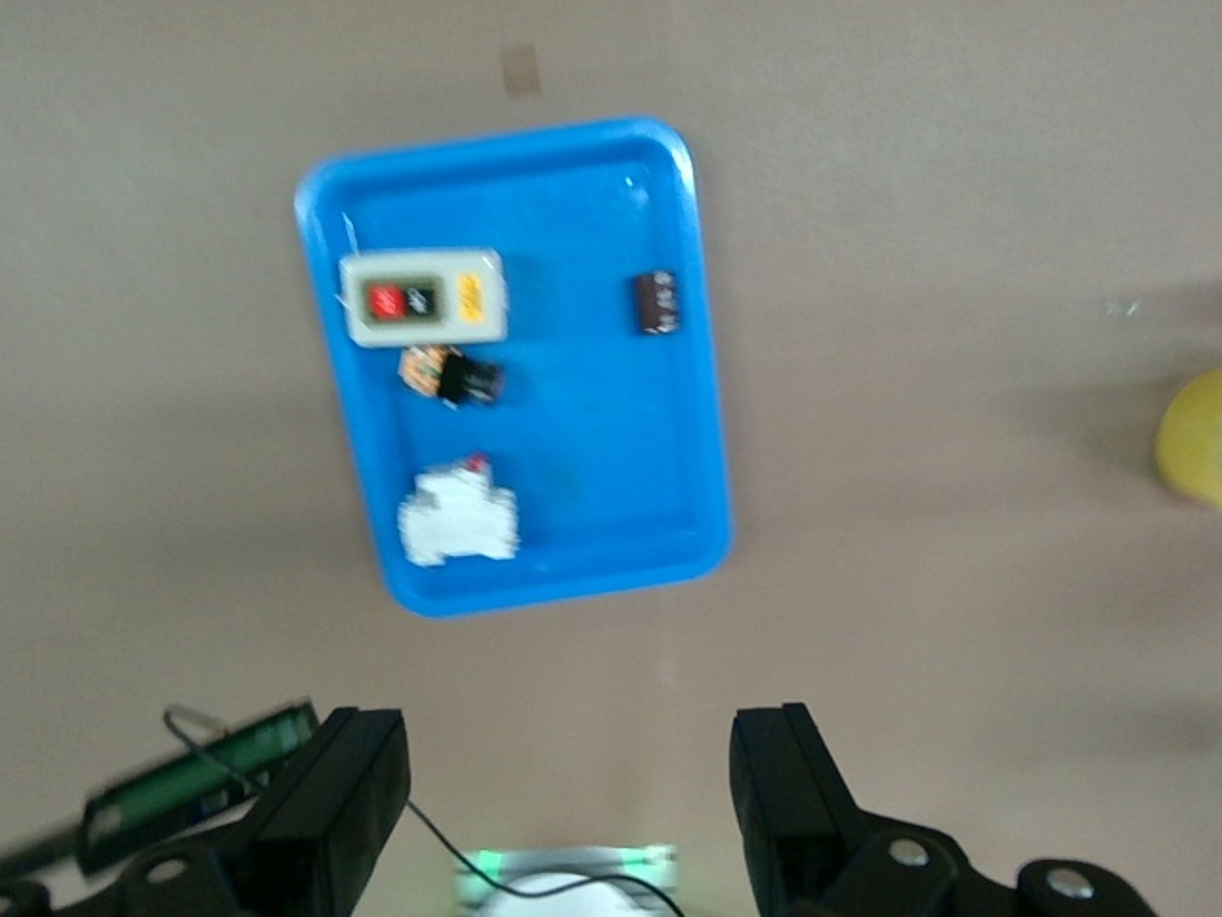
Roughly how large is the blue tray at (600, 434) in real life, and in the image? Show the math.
True size ≈ 33.0 cm
Opposite edges: (487, 139), (550, 599)
Apparent size = sqrt((550 - 487)^2 + (599 - 139)^2) = 464 px
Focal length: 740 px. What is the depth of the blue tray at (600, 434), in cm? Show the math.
Depth = focal length * true size / apparent size = 740 * 33.0 / 464 = 52.6 cm
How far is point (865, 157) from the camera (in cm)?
52.0
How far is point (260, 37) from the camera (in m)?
0.479
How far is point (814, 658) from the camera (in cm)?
63.1
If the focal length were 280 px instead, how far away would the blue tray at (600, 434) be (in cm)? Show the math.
Depth = focal length * true size / apparent size = 280 * 33.0 / 464 = 19.9 cm
